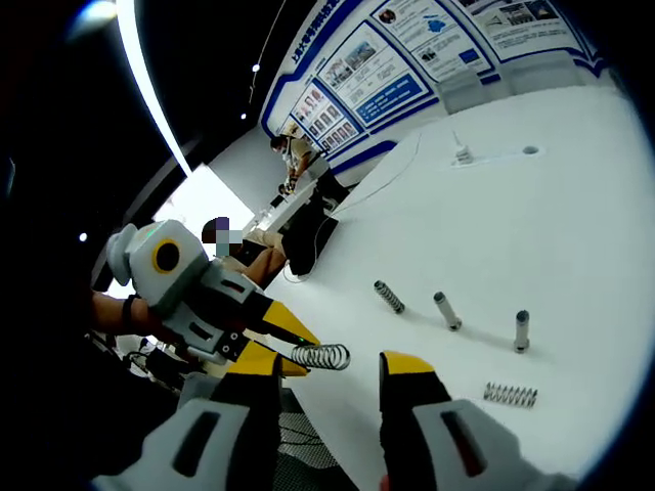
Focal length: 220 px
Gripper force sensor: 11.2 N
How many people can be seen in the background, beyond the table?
There are two people in the background.
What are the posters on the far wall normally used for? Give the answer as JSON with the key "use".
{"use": "displaying information for people to read"}
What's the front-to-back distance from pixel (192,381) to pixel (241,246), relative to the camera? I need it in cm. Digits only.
99.0
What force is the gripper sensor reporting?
The gripper force sensor reports 11.2 N.
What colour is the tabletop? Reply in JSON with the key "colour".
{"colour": "white"}
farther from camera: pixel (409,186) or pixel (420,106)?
pixel (420,106)
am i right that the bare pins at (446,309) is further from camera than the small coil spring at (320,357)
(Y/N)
Y.
